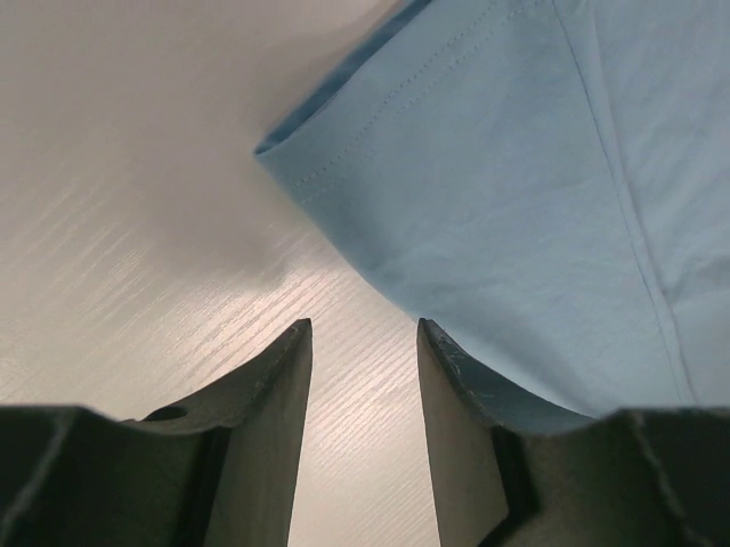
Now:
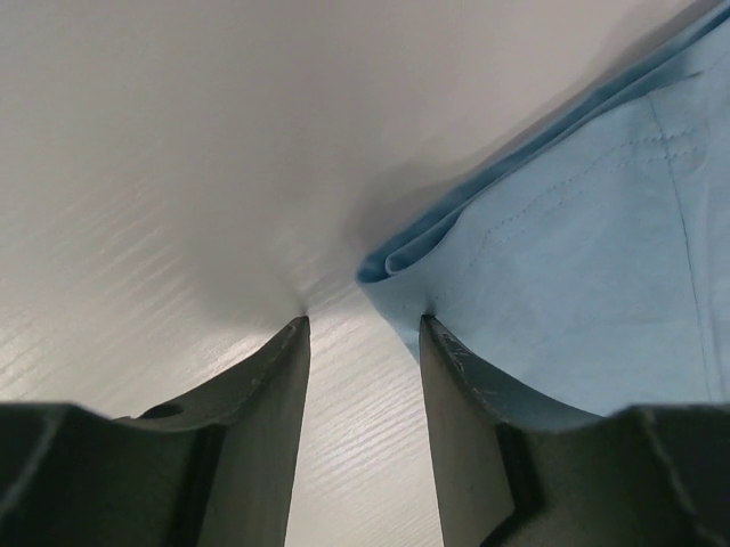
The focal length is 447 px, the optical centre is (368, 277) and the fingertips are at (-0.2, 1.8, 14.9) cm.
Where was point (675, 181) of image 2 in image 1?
[563, 21]
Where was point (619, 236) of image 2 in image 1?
[521, 96]
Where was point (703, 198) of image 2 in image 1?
[592, 36]
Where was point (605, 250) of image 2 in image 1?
[512, 111]
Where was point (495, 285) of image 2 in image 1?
[407, 159]
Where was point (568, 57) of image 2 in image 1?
out of view
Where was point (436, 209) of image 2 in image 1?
[332, 79]
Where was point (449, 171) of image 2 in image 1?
[340, 37]
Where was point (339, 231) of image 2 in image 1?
[237, 114]
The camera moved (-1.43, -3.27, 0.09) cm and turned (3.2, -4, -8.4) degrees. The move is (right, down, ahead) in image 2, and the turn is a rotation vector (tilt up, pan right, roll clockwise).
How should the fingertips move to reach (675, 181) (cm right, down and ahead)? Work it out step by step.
Match in image 1: (563, 21)
Lens distortion: small
With the camera's turn undone = (563, 21) rotated by (-3.2, 4, 8.4) degrees = (629, 78)
Parallax in y = 78 - 181 = -103 px
Pixels from centre = 78 - 277 = -199 px
Depth = (focal length × move down - pixels from centre × move ahead) / parallax = (447 × (-3.27) - (-199) × 0.09) / (-103) = (-1461.69 - (-17.91)) / (-103) = -1443.78 / (-103) = 14.0 cm
Right of the camera = (x - centre x) × depth / focal length = (675 - 368) × 14.0 / 447 = 9.6 cm
Down from the camera = (y - centre y) × depth / focal length = (181 - 277) × 14.0 / 447 = -3.0 cm
From the fingertips = (right, down, depth) - fingertips = (9.6, -3.0, 14.0) - (-0.2, 1.8, 14.9) = (9.8, -4.8, -0.9) cm
Is that point where the fingertips would close? no
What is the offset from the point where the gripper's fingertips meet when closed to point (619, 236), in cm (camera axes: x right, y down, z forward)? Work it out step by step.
Match in image 1: (521, 96)
Lens distortion: small
With the camera's turn undone = (521, 96) rotated by (-3.2, 4, 8.4) degrees = (577, 146)
Parallax in y = 146 - 236 = -90 px
Pixels from centre = 146 - 277 = -131 px
Depth = (focal length × move down - pixels from centre × move ahead) / parallax = (447 × (-3.27) - (-131) × 0.09) / (-90) = (-1461.69 - (-11.79)) / (-90) = -1449.9 / (-90) = 16.1 cm
Right of the camera = (x - centre x) × depth / focal length = (619 - 368) × 16.1 / 447 = 9.0 cm
Down from the camera = (y - centre y) × depth / focal length = (236 - 277) × 16.1 / 447 = -1.5 cm
From the fingertips = (right, down, depth) - fingertips = (9.0, -1.5, 16.1) - (-0.2, 1.8, 14.9) = (9.2, -3.3, 1.2) cm
Is that point where the fingertips would close? no
